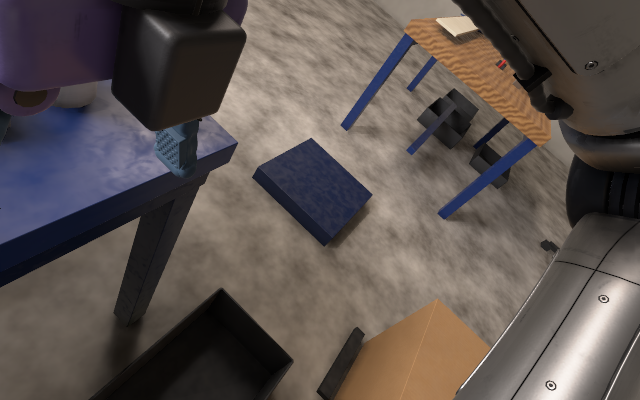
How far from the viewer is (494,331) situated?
2.124m

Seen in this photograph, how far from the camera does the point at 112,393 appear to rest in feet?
3.418

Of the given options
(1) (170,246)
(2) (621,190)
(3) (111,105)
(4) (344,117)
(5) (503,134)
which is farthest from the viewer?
(5) (503,134)

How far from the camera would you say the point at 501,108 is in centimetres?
213.3

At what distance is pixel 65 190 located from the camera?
467 millimetres

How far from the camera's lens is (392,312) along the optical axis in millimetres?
1808

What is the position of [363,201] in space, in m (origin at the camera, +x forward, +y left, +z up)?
(2.121, -0.262, -0.009)

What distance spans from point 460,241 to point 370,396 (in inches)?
67.35

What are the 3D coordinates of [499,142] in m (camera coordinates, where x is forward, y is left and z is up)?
(4.552, -2.318, 0.743)

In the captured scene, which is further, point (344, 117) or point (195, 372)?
point (344, 117)

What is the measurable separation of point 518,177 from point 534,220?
74.5 cm

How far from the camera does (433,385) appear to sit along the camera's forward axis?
1048mm

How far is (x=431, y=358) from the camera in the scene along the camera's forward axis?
3.638 feet

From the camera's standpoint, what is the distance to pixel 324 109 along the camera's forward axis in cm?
277.4

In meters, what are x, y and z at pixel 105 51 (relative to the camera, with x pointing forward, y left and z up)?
(0.104, 0.063, 0.044)

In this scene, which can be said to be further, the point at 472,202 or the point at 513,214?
the point at 513,214

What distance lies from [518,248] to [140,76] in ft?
11.041

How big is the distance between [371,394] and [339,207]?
1024 millimetres

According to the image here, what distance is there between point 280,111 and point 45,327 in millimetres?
1790

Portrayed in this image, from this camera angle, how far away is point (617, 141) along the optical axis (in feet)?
0.548

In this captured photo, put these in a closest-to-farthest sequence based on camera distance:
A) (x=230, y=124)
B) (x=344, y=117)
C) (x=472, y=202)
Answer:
(x=230, y=124) → (x=344, y=117) → (x=472, y=202)

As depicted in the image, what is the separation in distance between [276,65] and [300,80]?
0.728 ft

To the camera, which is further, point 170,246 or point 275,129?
point 275,129
